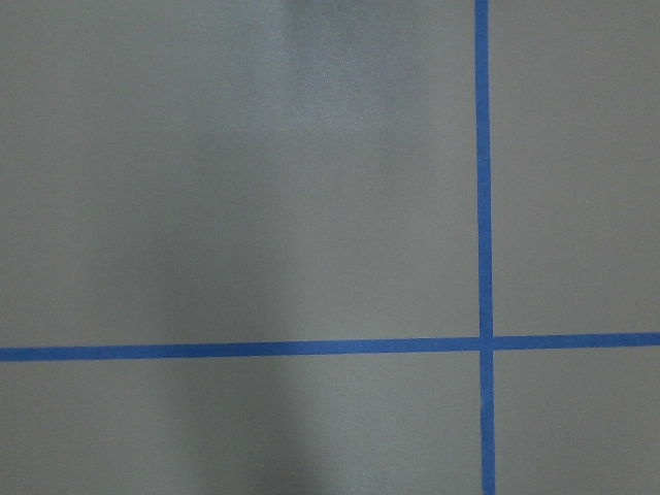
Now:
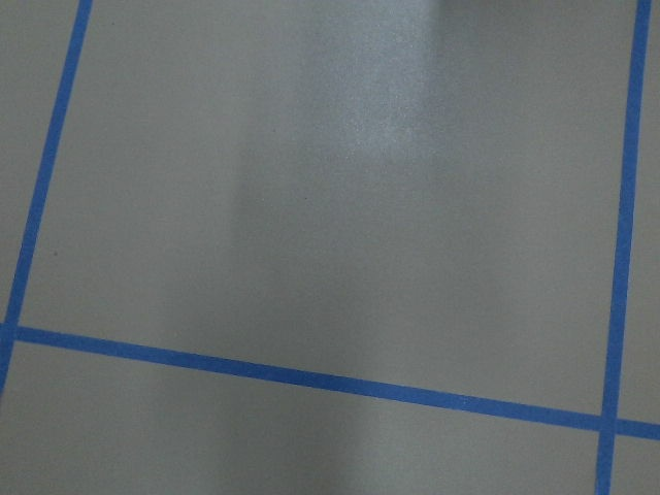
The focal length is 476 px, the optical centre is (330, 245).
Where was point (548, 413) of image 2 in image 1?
[434, 341]
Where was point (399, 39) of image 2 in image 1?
[258, 17]
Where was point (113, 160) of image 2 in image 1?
[2, 173]
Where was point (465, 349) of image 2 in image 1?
[356, 298]
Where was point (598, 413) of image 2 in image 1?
[477, 334]
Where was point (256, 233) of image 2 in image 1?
[151, 223]
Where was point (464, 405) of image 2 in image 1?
[361, 347]
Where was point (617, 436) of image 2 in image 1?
[494, 352]
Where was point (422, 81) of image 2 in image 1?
[285, 56]
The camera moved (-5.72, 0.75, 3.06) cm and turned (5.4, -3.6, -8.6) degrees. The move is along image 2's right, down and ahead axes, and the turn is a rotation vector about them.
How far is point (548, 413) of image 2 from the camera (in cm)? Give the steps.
In image 1: (434, 341)
Lens distortion: small
Corrected for the turn = (434, 341) rotated by (-5.4, 3.6, 8.6) degrees = (449, 408)
Shift in x = 449 - 548 = -99 px
Pixels from centre = 449 - 330 = 119 px
Depth = (focal length × move right - pixels from centre × move ahead) / shift = (476 × (-5.72) - 119 × 3.06) / (-99) = (-2722.72 - 364.14) / (-99) = -3086.86 / (-99) = 31.2 cm
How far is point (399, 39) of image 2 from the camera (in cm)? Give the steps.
In image 1: (258, 17)
Lens distortion: small
Corrected for the turn = (258, 17) rotated by (-5.4, 3.6, 8.6) degrees = (320, 65)
Shift in x = 320 - 399 = -79 px
Pixels from centre = 320 - 330 = -10 px
Depth = (focal length × move right - pixels from centre × move ahead) / shift = (476 × (-5.72) - (-10) × 3.06) / (-79) = (-2722.72 - (-30.6)) / (-79) = -2692.12 / (-79) = 34.1 cm
